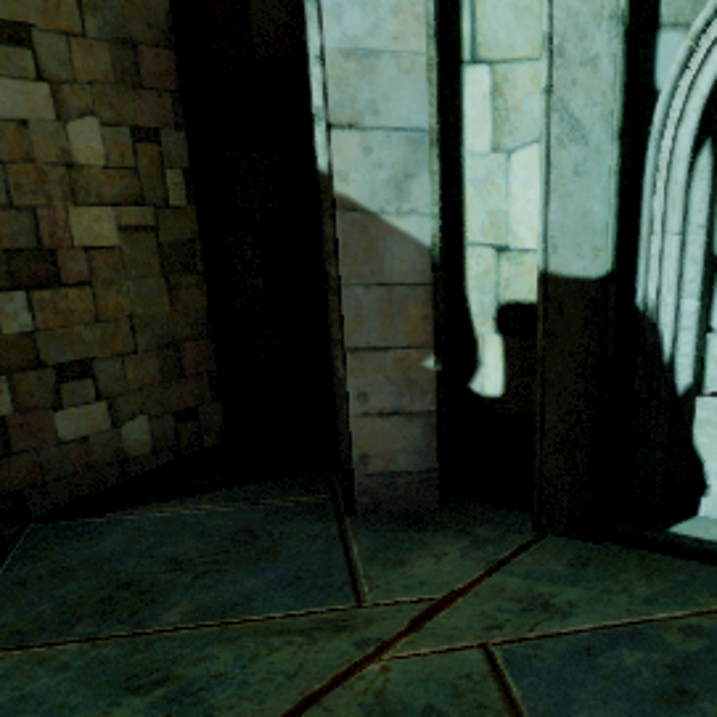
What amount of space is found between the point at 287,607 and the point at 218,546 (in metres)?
1.24

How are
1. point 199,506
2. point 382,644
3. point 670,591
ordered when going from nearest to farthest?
point 382,644 < point 670,591 < point 199,506

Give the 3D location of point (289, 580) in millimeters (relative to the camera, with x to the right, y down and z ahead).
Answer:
(-469, 1569, 5942)

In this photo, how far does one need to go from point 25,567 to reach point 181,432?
2.28m

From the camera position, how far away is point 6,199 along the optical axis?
23.7ft

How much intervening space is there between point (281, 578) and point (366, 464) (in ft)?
4.53

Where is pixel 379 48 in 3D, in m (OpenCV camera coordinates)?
(0.23, -2.04, 6.52)

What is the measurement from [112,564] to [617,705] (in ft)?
12.7

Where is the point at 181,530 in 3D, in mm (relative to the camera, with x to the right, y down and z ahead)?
(-1357, 1410, 7002)

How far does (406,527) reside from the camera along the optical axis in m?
6.78

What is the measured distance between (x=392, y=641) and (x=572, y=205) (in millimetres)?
3177

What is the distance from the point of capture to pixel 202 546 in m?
6.66

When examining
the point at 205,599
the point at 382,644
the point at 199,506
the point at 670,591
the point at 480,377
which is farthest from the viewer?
the point at 199,506

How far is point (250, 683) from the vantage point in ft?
15.3

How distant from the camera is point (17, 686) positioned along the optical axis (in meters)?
4.85

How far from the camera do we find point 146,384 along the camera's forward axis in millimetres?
8179

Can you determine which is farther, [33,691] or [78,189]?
[78,189]

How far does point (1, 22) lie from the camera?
718 centimetres

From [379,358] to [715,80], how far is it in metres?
3.08

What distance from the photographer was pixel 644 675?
4343mm

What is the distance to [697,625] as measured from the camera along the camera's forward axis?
4844 mm

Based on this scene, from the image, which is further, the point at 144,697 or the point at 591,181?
the point at 591,181

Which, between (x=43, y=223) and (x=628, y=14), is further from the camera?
(x=43, y=223)
